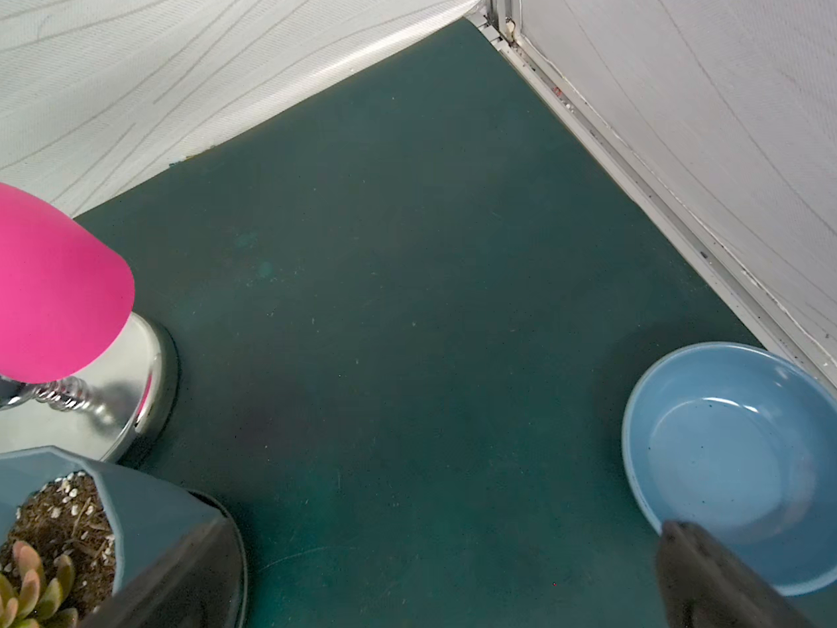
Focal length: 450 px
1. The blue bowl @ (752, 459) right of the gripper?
Yes.
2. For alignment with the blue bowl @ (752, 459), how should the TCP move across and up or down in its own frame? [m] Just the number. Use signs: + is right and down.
0.190, 0.113
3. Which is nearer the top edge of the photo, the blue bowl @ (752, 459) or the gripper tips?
The blue bowl @ (752, 459).
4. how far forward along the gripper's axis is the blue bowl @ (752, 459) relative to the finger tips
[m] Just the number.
0.140
